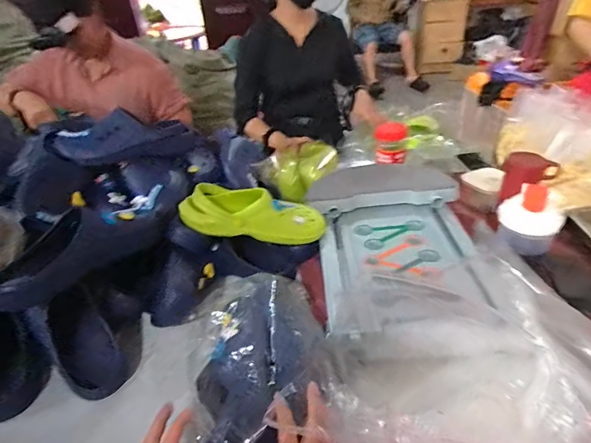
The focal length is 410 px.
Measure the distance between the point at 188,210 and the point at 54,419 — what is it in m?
0.401

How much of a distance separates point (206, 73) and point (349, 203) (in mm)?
1965

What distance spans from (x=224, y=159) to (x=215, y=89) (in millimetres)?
1795

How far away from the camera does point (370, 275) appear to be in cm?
72.8

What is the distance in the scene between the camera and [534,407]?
0.528 metres

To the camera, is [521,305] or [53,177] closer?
[521,305]

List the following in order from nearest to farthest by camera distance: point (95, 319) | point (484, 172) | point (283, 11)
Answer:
point (95, 319)
point (484, 172)
point (283, 11)

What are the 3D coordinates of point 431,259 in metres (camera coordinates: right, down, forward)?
(0.257, 0.072, 0.763)

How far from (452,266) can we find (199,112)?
1999mm

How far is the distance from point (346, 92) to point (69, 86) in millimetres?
974

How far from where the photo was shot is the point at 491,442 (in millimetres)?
507

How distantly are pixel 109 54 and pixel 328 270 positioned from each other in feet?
3.315

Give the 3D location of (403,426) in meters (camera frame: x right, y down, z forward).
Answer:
(0.143, 0.271, 0.535)

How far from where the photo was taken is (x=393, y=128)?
117.9 cm

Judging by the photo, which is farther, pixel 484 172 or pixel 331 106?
pixel 331 106

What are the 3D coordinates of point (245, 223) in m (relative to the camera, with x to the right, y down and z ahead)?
(-0.098, 0.003, 0.797)

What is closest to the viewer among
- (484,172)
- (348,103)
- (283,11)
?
(484,172)

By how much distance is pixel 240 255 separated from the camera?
0.867m

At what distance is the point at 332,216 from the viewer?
0.913 meters

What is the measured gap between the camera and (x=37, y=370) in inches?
25.69

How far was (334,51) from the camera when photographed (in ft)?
4.911

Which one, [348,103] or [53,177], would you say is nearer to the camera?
[53,177]

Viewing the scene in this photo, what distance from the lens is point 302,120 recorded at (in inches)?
61.13
